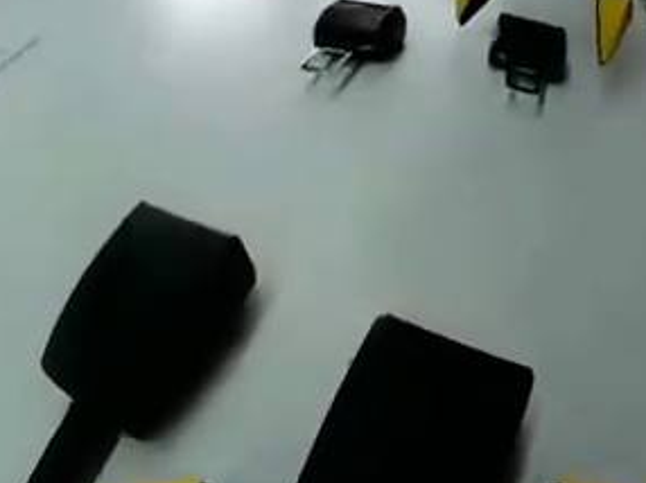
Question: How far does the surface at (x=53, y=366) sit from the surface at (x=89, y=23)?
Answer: 36 cm.

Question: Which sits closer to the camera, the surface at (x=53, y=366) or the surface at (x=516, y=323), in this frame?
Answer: The surface at (x=53, y=366).

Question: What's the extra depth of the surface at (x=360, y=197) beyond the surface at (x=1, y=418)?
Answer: 6 cm.

